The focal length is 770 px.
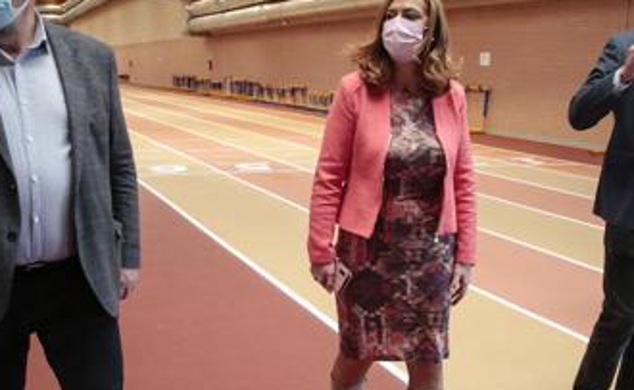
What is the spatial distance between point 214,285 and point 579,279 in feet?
9.97

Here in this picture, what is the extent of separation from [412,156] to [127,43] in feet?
165

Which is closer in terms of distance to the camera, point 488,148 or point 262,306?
point 262,306

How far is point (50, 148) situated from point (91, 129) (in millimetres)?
137

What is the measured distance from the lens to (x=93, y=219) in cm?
232

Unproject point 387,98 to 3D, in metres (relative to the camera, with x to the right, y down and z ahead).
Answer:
(0.26, -0.35, 2.82)

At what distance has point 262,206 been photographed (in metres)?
9.34

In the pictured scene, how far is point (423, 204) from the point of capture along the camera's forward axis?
2811mm

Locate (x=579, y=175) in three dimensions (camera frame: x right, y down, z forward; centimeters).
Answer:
(429, -31, 1248)

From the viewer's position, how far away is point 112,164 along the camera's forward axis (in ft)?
8.23

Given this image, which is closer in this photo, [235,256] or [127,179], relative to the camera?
[127,179]

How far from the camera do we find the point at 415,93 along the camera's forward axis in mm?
2851

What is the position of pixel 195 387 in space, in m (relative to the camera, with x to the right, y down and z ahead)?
(-0.65, 1.04, 4.14)

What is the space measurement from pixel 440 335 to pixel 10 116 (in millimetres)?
1637

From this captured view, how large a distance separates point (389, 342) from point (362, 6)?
20.4 m

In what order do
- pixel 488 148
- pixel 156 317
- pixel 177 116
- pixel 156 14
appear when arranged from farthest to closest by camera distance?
pixel 156 14 > pixel 177 116 > pixel 488 148 > pixel 156 317

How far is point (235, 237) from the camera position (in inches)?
304

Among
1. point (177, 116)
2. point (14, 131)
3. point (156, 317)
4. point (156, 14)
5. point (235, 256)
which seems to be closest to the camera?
point (14, 131)

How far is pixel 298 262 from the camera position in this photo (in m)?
6.75

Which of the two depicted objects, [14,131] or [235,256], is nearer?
[14,131]

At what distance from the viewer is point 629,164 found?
3.21 m

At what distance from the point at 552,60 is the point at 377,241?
15291 mm

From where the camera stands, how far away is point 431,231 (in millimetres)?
2823
